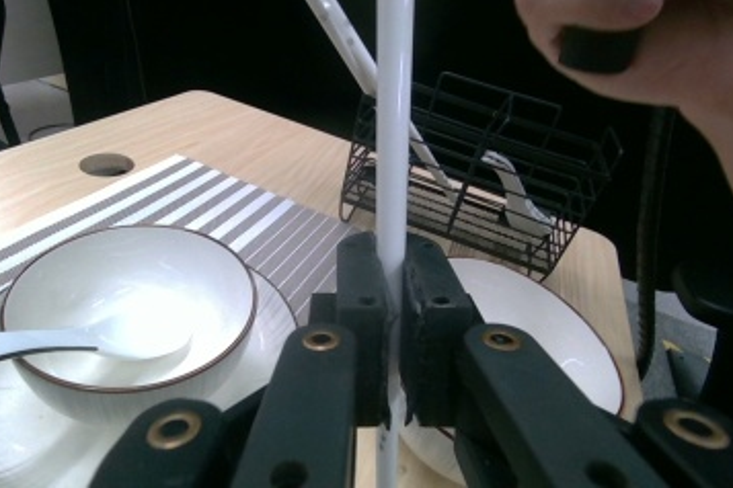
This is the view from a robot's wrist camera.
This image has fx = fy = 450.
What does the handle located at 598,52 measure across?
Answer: 1.4 centimeters wide.
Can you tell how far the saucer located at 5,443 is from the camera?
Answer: The camera is 21.2 centimeters from the saucer located at 5,443.
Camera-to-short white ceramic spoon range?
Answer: It's 23.6 centimeters away.
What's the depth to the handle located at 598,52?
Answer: I'd estimate 15.7 centimeters.
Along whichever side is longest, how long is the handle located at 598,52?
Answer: It comes to about 2.5 centimeters.
